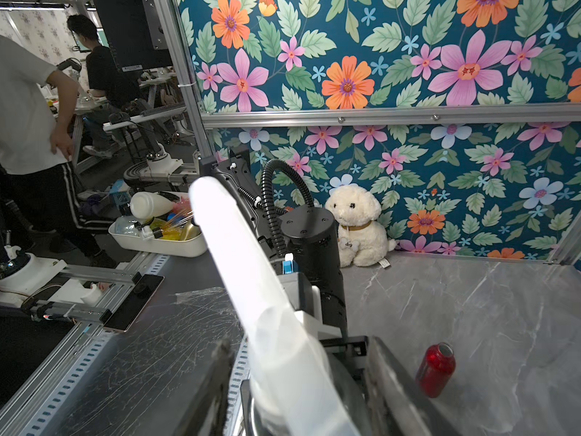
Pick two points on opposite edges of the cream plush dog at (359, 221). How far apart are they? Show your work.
Actual size ≈ 22.2 cm
Endpoints: (350, 185), (371, 264)
Size in pixels = √((371 - 350)² + (264 - 185)²) = 82 px
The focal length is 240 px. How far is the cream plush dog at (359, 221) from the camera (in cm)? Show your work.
Depth = focal length × actual size / size in pixels = 240 × 22.2 / 82 = 65.0 cm
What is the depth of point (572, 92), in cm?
49.8
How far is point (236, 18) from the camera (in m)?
0.54
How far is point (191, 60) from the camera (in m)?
0.60
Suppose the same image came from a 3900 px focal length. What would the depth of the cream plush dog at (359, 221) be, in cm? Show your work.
Depth = focal length × actual size / size in pixels = 3900 × 22.2 / 82 = 1055.9 cm
